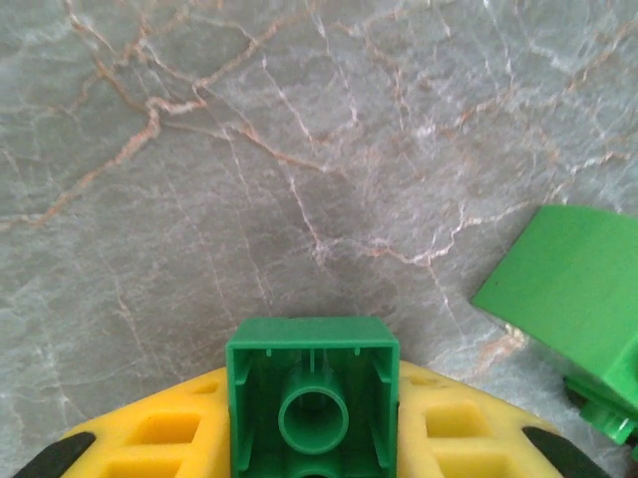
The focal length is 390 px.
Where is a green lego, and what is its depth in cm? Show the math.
Position in the image: (313, 382)
Edges: (228, 397), (397, 397)
Span in the image = 397 - 228 = 169 px
True span ≈ 3.1 cm
Depth = focal length × true span / span in the image = 390 × 3.1 / 169 = 7.2 cm
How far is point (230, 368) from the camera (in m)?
0.07
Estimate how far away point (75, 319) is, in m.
0.10
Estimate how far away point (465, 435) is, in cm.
7.0
